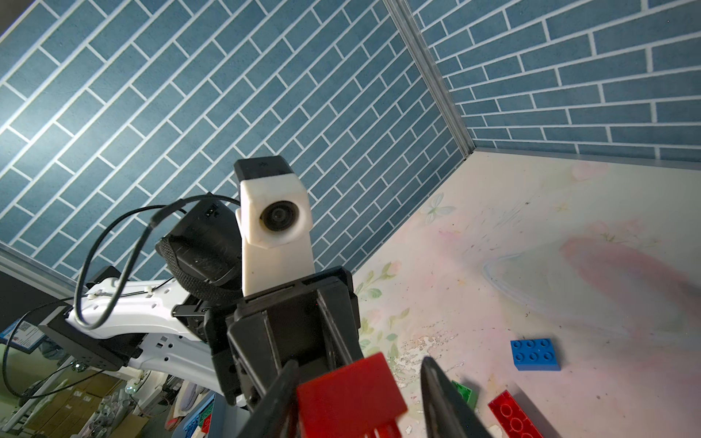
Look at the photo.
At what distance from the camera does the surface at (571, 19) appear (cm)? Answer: Approx. 41.2 centimeters
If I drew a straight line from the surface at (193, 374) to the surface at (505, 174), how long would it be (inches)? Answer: Approx. 30.0 inches
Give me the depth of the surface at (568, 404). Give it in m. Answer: Approx. 0.299 meters
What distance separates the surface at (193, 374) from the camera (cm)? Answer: Approx. 41.3 centimeters
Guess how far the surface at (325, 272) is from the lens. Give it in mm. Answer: Approx. 175 millimeters
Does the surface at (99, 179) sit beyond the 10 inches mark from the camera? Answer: Yes
